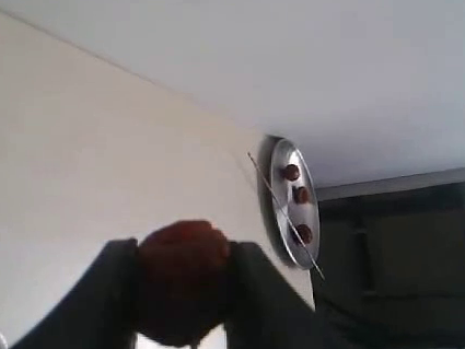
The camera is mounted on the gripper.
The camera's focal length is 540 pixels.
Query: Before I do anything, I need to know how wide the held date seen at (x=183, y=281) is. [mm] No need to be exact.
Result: 17 millimetres.
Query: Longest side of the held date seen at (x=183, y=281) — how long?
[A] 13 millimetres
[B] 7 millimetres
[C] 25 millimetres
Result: C
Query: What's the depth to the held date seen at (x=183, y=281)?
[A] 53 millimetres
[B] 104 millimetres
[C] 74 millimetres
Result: B
